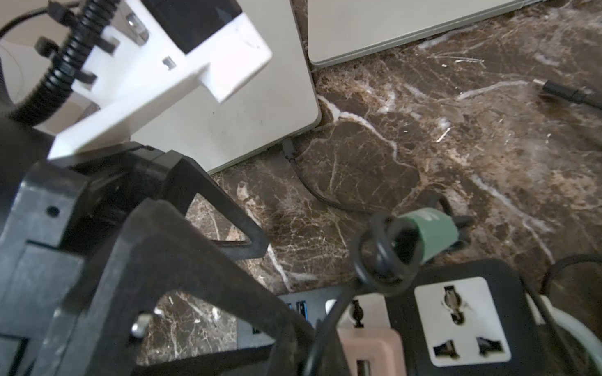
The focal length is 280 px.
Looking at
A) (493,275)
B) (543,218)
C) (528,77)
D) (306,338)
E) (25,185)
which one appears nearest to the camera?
(25,185)

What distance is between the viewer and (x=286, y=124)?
22.8cm

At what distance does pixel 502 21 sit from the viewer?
0.193m

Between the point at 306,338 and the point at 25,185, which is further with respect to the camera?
the point at 306,338

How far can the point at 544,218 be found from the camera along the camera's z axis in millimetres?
154

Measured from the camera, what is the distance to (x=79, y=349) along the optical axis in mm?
66

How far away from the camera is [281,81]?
24.2 centimetres

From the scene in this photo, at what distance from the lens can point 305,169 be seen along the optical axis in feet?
0.734

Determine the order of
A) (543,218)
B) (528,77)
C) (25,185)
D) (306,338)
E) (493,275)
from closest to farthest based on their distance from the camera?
(25,185), (306,338), (493,275), (543,218), (528,77)

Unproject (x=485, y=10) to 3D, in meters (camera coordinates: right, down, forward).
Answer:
(0.130, -0.116, 0.188)

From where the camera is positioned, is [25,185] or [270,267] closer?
[25,185]

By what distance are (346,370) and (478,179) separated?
15.0cm

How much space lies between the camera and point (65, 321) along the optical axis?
0.213ft

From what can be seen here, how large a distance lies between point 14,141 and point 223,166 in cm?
14.7

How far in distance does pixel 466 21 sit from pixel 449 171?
0.349 feet

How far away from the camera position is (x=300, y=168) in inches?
8.89

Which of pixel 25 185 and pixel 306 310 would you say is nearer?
pixel 25 185

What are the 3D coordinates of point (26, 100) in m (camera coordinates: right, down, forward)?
(-0.112, -0.034, 0.115)

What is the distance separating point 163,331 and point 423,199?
22.9 cm

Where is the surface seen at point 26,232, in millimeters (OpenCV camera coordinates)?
(-74, 11, 76)

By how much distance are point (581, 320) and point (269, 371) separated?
0.536ft

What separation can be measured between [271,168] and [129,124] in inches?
5.31

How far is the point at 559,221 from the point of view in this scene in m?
0.151
